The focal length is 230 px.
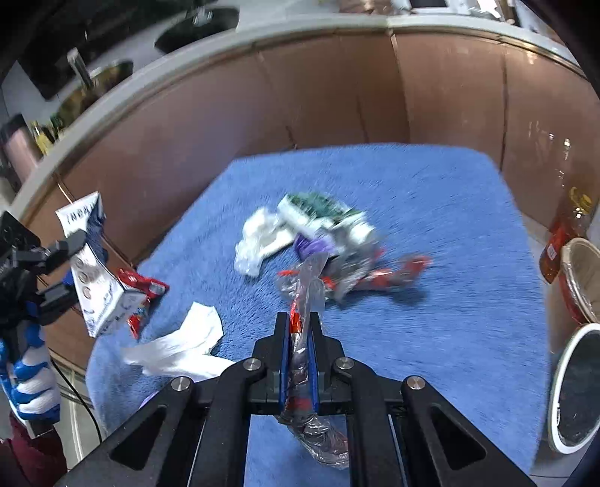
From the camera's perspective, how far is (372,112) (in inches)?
27.07

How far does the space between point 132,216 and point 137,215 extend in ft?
0.041

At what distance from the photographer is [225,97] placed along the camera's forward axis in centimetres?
43.5

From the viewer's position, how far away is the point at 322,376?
0.241 feet

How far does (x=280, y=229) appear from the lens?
281mm

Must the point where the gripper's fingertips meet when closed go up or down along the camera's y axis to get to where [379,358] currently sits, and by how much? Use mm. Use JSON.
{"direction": "down", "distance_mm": 41}

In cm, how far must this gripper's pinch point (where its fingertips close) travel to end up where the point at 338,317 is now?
8.0

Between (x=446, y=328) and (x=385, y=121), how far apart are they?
871 millimetres

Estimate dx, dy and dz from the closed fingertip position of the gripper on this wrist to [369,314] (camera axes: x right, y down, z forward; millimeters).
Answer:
(62, 11, 61)

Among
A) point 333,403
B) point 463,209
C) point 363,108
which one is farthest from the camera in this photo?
point 363,108

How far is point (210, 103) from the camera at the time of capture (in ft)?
1.392

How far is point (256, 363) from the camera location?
0.257ft

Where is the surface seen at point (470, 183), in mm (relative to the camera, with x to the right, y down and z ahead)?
(247, -109, 245)

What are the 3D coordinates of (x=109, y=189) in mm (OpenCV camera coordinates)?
(-435, -166, 388)

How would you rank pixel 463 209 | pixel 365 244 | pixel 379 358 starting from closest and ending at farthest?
pixel 379 358
pixel 365 244
pixel 463 209

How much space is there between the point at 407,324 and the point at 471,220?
0.156 metres

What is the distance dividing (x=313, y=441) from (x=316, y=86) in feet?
2.460

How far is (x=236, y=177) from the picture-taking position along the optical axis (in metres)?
0.467

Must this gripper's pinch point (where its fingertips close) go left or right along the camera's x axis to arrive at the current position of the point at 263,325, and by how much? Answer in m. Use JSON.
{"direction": "left", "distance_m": 0.033}

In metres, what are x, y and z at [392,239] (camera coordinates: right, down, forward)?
(0.103, -0.022, 0.234)

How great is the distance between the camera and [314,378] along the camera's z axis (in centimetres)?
7.6

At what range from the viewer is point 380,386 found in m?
0.063

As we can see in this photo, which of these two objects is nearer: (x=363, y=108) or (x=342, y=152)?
(x=342, y=152)

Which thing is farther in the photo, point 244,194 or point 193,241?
point 244,194

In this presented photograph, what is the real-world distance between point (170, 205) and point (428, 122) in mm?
1004

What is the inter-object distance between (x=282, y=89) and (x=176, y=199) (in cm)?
40.4

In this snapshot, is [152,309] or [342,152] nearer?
[152,309]
